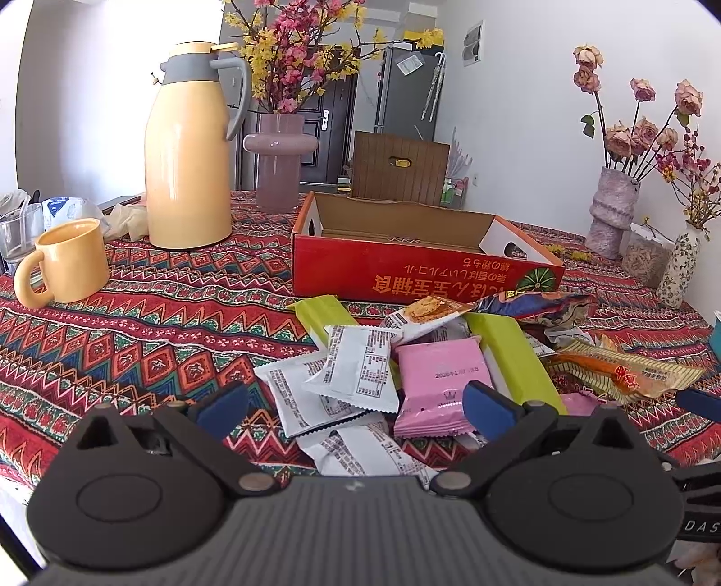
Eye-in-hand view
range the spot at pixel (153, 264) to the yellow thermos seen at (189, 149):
16.5 cm
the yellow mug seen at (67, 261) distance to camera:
27.4 cm
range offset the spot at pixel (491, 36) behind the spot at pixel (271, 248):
109.1 cm
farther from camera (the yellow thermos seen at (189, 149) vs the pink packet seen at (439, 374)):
the yellow thermos
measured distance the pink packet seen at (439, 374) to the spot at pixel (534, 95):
166.5 cm
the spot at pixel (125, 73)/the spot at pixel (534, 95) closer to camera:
the spot at pixel (534, 95)
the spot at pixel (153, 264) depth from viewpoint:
39.9 cm
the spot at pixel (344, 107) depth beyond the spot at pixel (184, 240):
383.6 cm
